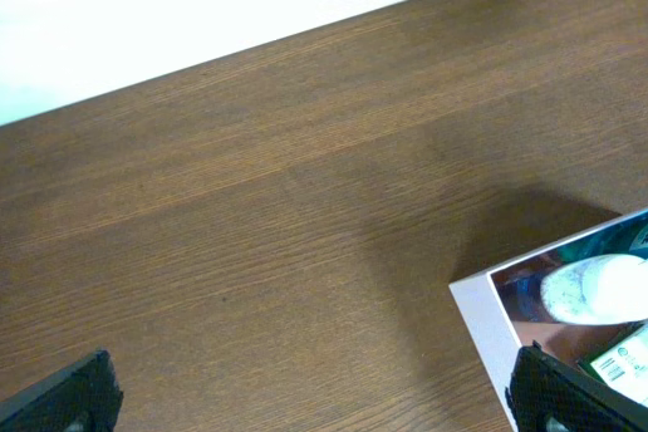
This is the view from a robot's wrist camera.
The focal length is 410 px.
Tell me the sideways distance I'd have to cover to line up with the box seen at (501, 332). 0.137 metres right
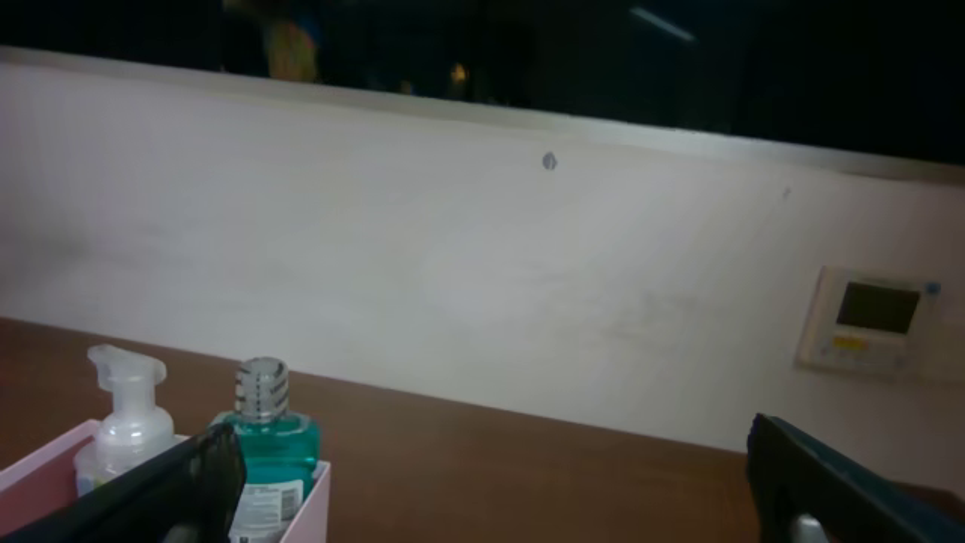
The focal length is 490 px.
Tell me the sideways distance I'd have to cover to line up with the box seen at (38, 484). 0.303 metres left
